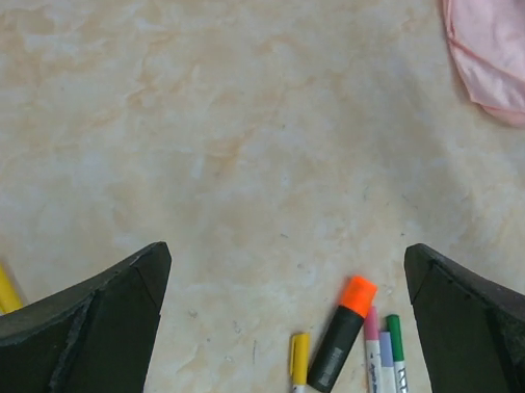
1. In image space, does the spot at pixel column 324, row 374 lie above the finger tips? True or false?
False.
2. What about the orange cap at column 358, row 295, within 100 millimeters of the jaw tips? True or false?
False.
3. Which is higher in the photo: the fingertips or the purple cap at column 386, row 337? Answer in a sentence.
In the photo, the fingertips appear higher than the purple cap at column 386, row 337.
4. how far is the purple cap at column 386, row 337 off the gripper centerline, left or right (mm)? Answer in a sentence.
Laterally, the purple cap at column 386, row 337 lies away from the gripper tips by 91 millimeters right.
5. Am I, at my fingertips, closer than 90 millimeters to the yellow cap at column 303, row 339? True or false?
False.
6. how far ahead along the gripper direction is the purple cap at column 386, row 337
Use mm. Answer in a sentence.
Ignoring sideways offset, the purple cap at column 386, row 337 is ahead of the fingertips along the tool axis by 65 millimeters.
